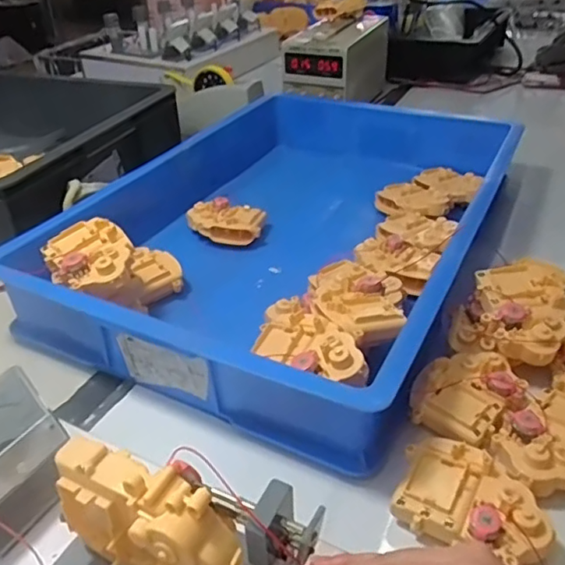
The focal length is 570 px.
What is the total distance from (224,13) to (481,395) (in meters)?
1.181

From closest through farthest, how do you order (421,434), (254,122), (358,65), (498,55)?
1. (421,434)
2. (254,122)
3. (358,65)
4. (498,55)

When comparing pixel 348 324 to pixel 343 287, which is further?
pixel 343 287

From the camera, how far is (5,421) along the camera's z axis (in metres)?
0.327

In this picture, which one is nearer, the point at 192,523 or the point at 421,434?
the point at 192,523

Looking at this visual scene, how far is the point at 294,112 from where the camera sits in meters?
0.929

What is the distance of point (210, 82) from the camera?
3.296 feet

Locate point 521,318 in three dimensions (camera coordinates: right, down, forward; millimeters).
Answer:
(204, 30, 493)

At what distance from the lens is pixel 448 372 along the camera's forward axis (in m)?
0.483

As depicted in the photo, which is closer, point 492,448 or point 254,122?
point 492,448

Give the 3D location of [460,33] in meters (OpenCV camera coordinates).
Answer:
(0.443, -0.622, 1.413)

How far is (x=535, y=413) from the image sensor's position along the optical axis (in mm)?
446

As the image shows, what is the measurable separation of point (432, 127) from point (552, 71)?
0.575 metres

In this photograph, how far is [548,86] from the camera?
47.27 inches

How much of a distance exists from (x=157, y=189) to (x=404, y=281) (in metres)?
0.330

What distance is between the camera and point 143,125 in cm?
82.4

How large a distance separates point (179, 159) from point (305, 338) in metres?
0.380

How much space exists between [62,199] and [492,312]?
501 millimetres

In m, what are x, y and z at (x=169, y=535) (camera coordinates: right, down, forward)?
(-0.049, 0.109, 0.250)

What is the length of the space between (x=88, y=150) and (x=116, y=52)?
0.651m

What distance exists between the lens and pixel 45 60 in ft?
6.098

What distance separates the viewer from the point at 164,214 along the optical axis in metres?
0.729

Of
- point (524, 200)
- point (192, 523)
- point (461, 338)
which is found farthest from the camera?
point (524, 200)
